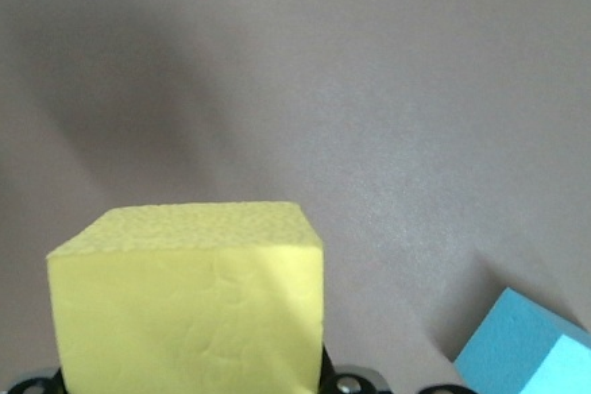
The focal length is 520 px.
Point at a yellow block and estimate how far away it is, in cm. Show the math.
Pixel: (189, 304)
Edges: (57, 333), (321, 333)
Apparent span = 321 - 57 = 264 px
Actual span: about 5.5 cm
Depth = focal length * actual span / apparent span = 520 * 5.5 / 264 = 10.8 cm
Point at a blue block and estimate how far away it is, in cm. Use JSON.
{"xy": [552, 378], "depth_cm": 25.8}
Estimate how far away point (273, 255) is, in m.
0.104
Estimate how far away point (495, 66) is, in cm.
29.6
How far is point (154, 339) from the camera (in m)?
0.108
